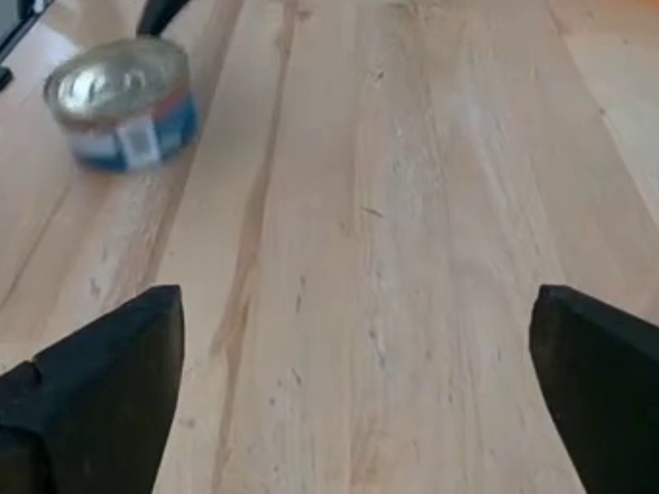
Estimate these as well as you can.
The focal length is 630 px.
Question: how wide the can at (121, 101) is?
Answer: 75 millimeters

